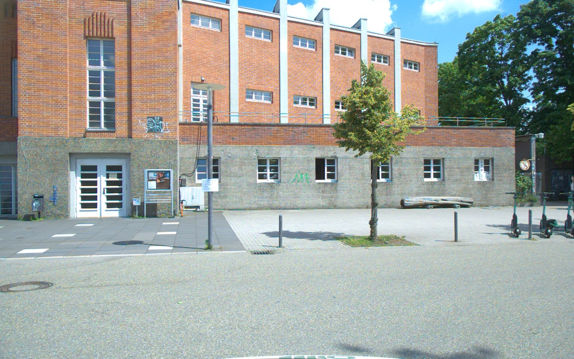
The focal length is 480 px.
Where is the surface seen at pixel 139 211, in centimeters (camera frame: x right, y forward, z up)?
(-613, 1937, -131)

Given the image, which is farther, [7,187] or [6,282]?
[7,187]

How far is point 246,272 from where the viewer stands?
8.51 m

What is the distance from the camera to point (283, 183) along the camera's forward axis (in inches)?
943

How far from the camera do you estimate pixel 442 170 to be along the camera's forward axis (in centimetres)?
2594

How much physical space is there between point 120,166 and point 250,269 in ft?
41.9

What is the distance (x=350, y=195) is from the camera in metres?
24.6

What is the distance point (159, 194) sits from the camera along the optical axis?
19.4m

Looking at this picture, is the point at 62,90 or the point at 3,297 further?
the point at 62,90

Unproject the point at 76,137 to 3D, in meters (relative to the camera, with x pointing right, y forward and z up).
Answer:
(-8.67, 19.44, 1.50)

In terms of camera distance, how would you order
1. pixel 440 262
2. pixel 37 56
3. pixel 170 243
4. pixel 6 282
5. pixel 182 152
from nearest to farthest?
pixel 6 282
pixel 440 262
pixel 170 243
pixel 37 56
pixel 182 152

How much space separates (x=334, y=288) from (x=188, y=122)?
60.7 ft

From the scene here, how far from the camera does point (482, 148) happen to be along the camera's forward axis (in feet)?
85.9

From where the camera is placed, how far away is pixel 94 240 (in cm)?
1323

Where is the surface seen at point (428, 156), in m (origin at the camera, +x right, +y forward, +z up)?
(7.23, 25.55, 0.99)

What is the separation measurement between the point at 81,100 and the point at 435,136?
681 inches

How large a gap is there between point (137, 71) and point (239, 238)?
9650 millimetres

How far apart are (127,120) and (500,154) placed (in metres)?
19.3

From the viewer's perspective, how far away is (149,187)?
764 inches

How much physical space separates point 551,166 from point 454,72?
51.0 feet

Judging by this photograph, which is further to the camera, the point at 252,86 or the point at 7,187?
the point at 252,86

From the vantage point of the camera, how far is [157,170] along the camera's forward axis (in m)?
19.4

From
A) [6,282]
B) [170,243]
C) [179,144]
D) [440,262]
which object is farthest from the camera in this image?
[179,144]
